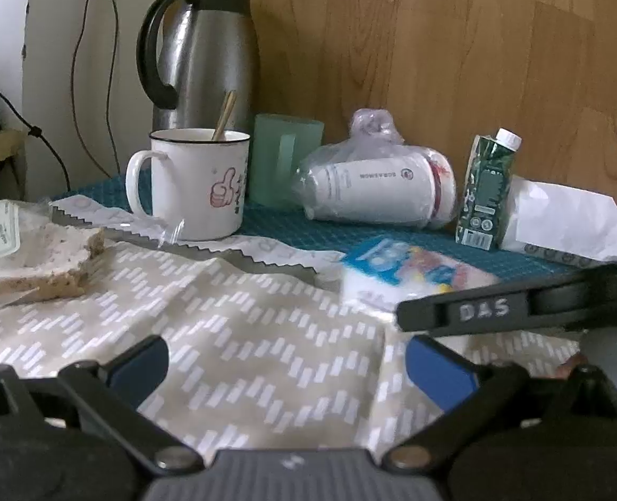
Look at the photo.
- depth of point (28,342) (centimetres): 16.9
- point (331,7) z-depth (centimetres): 42.1
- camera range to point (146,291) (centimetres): 23.3
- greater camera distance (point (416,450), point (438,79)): point (438,79)
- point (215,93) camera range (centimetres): 38.2
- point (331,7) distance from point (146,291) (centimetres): 39.8
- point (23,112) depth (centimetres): 40.5
